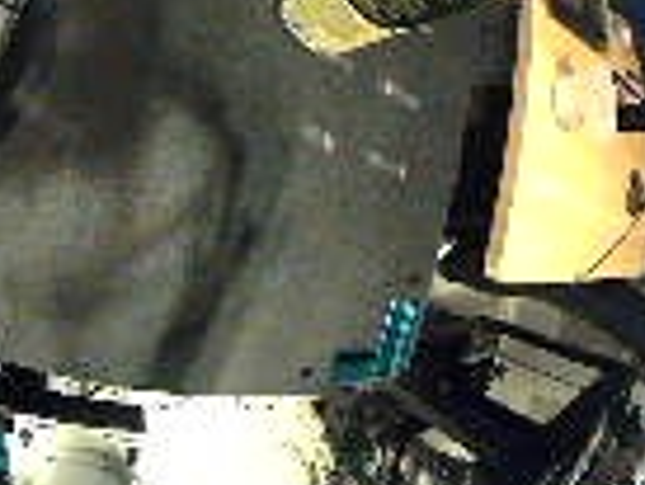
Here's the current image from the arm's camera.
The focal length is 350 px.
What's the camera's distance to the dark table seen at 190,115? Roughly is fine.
21 cm
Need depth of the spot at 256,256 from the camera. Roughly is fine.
26 cm
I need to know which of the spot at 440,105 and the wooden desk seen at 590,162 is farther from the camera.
The wooden desk seen at 590,162
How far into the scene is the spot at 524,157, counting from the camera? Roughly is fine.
43 cm
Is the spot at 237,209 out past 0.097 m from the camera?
Yes
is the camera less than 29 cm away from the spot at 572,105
No
